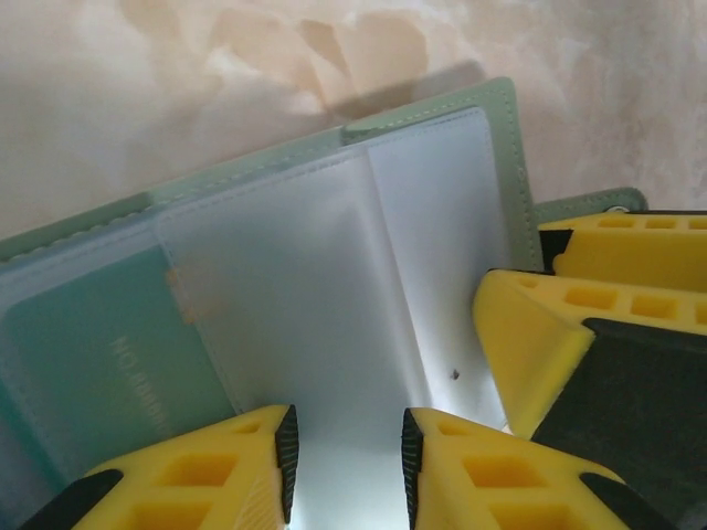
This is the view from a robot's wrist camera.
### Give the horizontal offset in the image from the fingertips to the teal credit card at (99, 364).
Left by 0.044 m

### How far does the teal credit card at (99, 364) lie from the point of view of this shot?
Roughly 0.075 m

